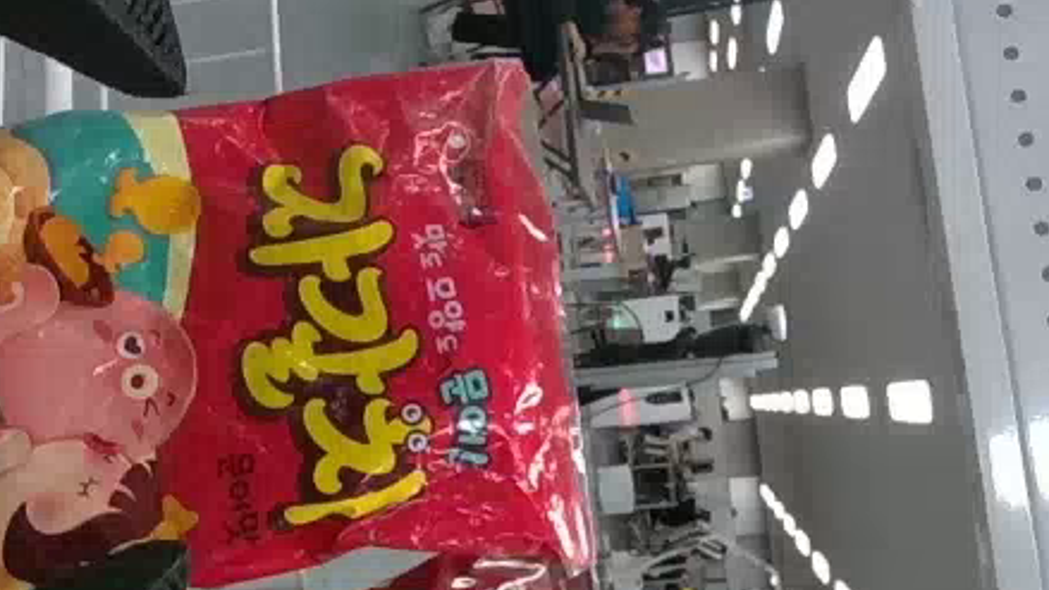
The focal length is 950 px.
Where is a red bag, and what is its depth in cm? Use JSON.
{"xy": [254, 333], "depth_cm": 29.0}
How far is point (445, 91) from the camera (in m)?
0.329
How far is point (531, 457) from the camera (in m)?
0.299
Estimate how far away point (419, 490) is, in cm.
28.5
